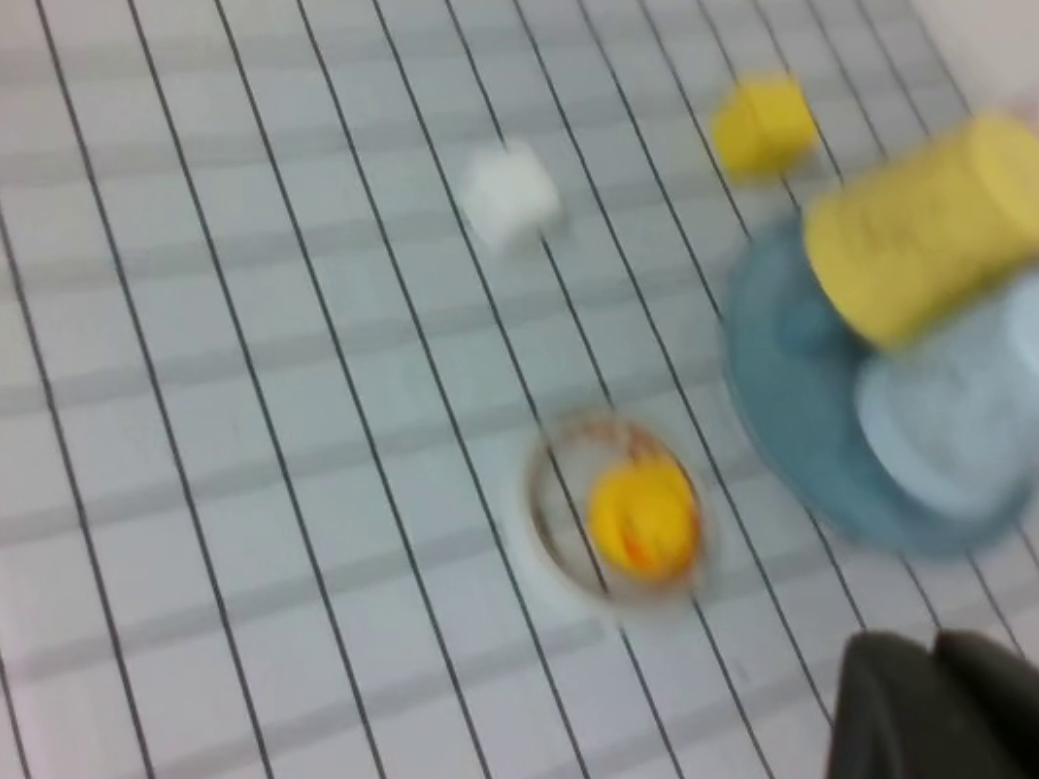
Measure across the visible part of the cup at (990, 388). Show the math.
True span ≈ 6.4 cm
Edge pixels: (950, 316), (1037, 470)
Span in the image = √((1037 - 950)² + (470 - 316)²) = 177 px
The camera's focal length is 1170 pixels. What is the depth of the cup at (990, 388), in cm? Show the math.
Depth = focal length × true span / span in the image = 1170 × 6.4 / 177 = 42.3 cm
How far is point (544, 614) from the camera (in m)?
0.435
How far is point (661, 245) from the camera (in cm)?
52.2
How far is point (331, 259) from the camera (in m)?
0.463
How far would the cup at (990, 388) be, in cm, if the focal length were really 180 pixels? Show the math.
Depth = focal length × true span / span in the image = 180 × 6.4 / 177 = 6.5 cm
